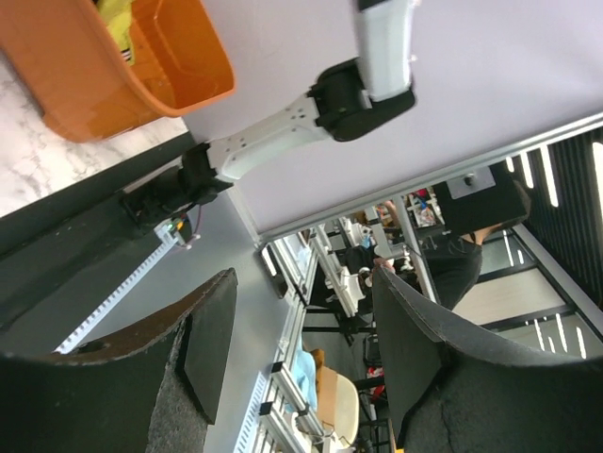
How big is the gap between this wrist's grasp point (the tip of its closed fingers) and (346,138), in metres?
0.419

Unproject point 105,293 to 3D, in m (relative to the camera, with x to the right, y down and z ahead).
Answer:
(-0.275, 0.089, 0.502)

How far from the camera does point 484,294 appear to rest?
208.42 inches

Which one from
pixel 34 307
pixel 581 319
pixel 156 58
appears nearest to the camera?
pixel 34 307

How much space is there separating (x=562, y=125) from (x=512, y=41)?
223 millimetres

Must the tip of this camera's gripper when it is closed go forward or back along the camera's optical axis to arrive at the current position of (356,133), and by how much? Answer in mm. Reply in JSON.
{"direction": "forward", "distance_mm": 381}

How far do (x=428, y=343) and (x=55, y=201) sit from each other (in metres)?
0.543

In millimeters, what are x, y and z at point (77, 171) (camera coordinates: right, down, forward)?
(-331, -82, 528)

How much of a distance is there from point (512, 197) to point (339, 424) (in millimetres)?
919

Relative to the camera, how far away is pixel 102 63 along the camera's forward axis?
0.434 meters

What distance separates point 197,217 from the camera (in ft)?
2.535

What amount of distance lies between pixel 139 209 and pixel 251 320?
36.7 centimetres

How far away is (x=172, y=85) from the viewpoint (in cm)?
78.9

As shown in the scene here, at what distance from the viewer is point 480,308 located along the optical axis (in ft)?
16.983

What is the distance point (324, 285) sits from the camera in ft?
5.256

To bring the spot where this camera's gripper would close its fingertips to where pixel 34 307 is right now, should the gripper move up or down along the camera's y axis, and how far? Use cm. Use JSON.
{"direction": "down", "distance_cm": 7.0}

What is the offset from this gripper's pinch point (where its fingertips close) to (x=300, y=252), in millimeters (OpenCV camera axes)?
(-22, 66, 1135)

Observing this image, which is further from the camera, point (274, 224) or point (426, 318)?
point (274, 224)

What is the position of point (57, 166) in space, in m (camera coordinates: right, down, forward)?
(-0.341, -0.084, 0.500)

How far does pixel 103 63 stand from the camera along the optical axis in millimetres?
433

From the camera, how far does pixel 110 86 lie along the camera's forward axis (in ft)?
1.470

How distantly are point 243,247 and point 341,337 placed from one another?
3.376 meters

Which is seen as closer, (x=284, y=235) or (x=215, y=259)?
(x=215, y=259)

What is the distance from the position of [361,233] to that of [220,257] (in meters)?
1.373

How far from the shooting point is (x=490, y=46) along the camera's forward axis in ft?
2.523

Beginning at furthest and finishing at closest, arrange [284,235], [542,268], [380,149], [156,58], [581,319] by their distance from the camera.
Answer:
1. [542,268]
2. [581,319]
3. [284,235]
4. [380,149]
5. [156,58]

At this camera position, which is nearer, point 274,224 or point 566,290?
point 274,224
